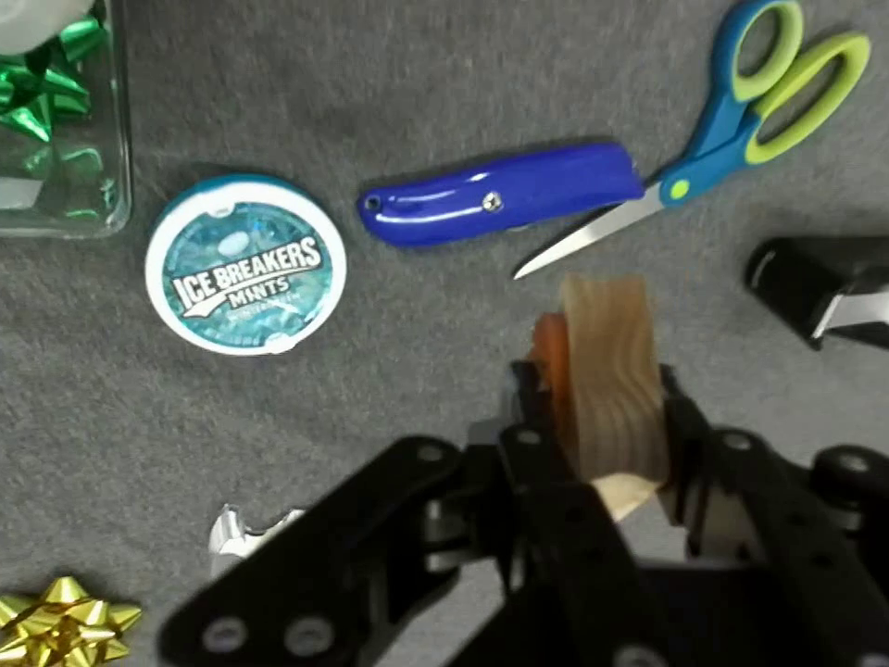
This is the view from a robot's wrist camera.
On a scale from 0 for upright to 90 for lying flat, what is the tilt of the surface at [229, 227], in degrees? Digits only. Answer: 89
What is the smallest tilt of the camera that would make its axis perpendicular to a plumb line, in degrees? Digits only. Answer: 52
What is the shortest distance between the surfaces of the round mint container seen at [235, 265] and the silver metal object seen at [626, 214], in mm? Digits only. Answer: 92
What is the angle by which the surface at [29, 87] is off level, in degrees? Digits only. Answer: 44
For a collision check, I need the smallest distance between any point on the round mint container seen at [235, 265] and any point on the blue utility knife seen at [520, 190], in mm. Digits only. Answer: 13
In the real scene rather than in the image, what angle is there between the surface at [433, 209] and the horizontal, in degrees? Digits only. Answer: 19
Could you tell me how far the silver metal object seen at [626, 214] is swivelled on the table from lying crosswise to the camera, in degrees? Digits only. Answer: 26
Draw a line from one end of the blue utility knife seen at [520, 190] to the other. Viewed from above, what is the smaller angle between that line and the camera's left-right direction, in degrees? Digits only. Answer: 5
